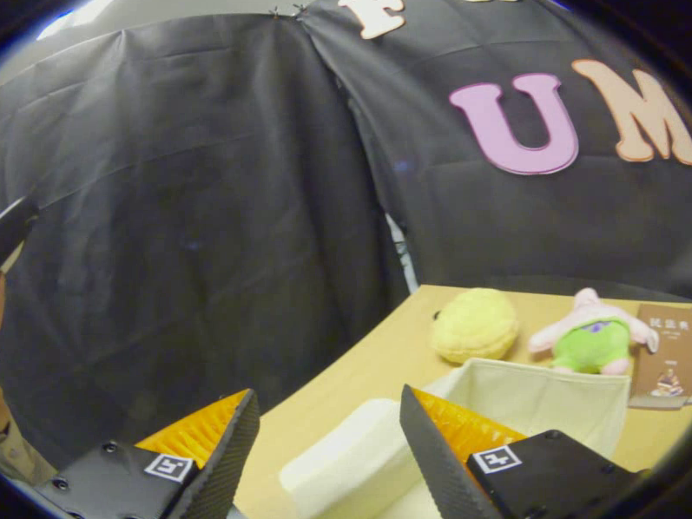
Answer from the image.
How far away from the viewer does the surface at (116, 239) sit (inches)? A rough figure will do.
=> 17 in
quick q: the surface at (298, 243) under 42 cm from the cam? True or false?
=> False
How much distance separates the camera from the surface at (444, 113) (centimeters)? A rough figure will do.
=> 67 cm
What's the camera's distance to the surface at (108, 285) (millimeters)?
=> 403 mm
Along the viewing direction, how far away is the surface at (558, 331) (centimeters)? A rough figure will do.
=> 36 cm
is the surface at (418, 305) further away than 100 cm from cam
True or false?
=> False
